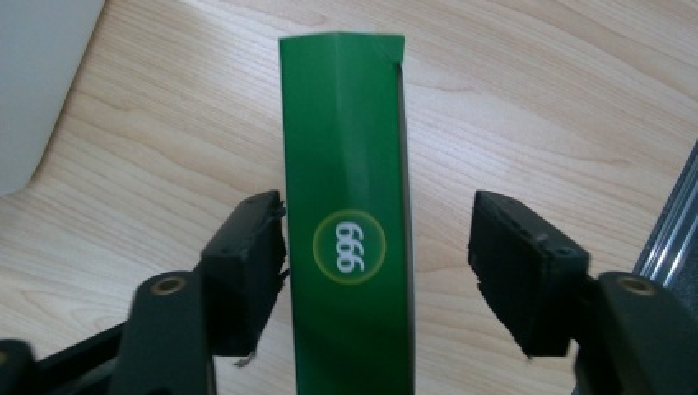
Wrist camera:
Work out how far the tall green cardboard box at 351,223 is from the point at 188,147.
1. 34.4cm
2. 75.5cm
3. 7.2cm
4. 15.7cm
4

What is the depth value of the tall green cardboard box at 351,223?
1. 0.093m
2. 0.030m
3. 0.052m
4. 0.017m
1

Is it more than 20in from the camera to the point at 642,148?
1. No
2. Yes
1

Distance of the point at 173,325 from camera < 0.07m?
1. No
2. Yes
2

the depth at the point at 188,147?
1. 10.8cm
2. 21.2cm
2

